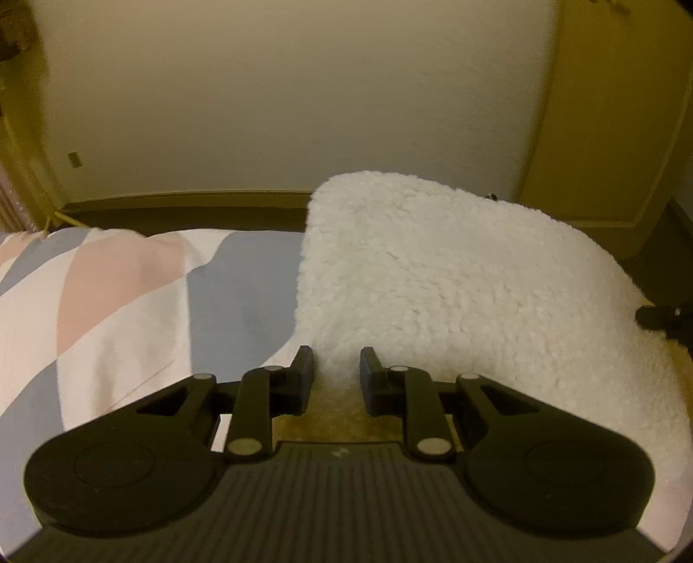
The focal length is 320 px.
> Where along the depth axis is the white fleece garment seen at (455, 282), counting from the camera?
Around 0.168 metres.
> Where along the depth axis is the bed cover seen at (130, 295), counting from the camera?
Around 0.224 metres.
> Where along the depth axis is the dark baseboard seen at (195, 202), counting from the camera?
Around 1.308 metres.
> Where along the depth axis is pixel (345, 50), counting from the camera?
Around 0.803 metres.
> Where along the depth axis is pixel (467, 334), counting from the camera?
Around 0.148 metres.
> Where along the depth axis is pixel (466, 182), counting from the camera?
Around 1.132 metres.
